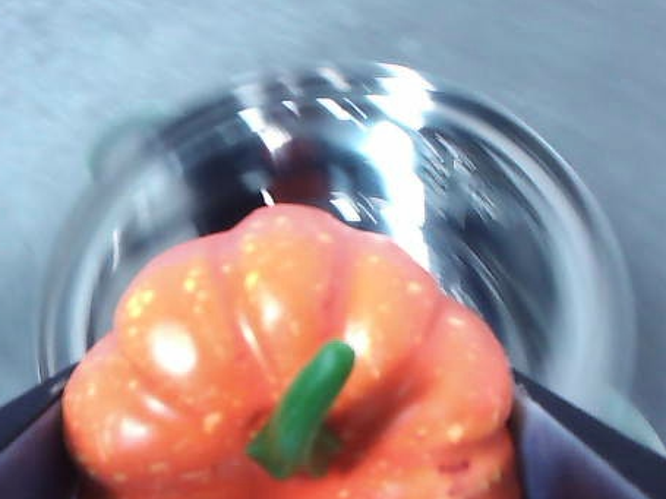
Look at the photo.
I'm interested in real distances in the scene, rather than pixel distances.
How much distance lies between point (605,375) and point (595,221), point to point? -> 6.4 cm
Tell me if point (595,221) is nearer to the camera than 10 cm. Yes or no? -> No
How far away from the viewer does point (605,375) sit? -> 23.7 cm
